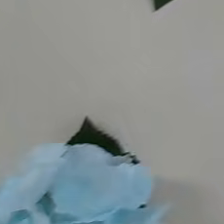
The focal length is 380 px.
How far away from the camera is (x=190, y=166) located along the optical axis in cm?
25.7

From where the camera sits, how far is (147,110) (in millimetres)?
268

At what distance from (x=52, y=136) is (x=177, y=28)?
0.373ft

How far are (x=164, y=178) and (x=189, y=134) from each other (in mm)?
33

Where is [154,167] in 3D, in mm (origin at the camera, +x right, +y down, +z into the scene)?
(29, 38, 263)

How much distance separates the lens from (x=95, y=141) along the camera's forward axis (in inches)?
10.77

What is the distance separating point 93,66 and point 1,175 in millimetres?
111

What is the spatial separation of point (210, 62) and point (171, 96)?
0.031m

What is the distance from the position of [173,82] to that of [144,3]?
57 millimetres

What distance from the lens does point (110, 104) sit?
275mm

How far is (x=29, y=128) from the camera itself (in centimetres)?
29.0

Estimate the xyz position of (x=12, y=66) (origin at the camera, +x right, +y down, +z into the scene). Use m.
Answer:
(-0.077, -0.035, 0.298)

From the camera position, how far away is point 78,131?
28.0 centimetres

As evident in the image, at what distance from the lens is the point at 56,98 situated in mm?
286

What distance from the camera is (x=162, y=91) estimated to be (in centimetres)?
26.6

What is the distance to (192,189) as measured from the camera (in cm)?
25.5

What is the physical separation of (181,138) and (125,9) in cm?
9.6

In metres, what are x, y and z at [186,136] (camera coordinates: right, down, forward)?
(0.049, 0.017, 0.259)
